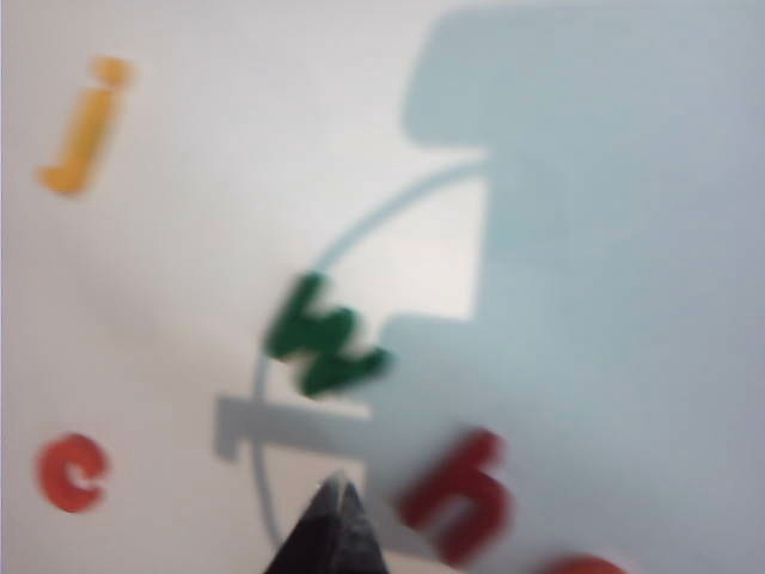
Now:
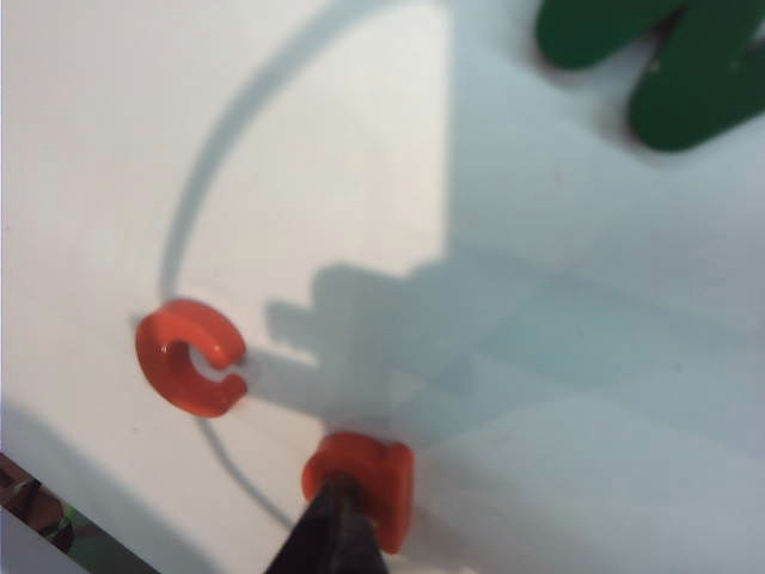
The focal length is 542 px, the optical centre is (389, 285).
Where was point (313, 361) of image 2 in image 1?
[165, 480]
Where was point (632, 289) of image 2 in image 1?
[322, 454]
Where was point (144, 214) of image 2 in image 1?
[84, 379]
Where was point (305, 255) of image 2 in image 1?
[172, 416]
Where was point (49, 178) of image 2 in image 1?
[31, 349]
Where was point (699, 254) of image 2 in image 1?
[347, 441]
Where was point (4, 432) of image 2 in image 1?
out of view
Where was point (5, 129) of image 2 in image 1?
[12, 318]
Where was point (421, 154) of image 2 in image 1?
[236, 376]
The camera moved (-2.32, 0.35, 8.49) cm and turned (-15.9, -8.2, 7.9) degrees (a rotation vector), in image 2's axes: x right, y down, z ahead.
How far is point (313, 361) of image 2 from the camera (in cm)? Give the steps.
Same point in image 1: (165, 480)
Lens distortion: small
With the camera's turn undone = (165, 480) rotated by (15.9, 8.2, -7.9) degrees = (278, 338)
Shift in x = 278 - 313 = -35 px
Pixels from centre = 278 - 389 = -111 px
Depth = (focal length * move right - pixels from centre * move ahead) / shift = (542 * (-2.32) - (-111) * 8.49) / (-35) = (-1257.44 - (-942.39)) / (-35) = -315.05 / (-35) = 9.0 cm
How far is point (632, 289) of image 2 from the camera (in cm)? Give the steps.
Same point in image 1: (322, 454)
Lens distortion: small
With the camera's turn undone = (322, 454) rotated by (15.9, 8.2, -7.9) degrees = (414, 300)
Shift in x = 414 - 632 = -218 px
Pixels from centre = 414 - 389 = 25 px
Depth = (focal length * move right - pixels from centre * move ahead) / shift = (542 * (-2.32) - 25 * 8.49) / (-218) = (-1257.44 - 212.25) / (-218) = -1469.69 / (-218) = 6.7 cm
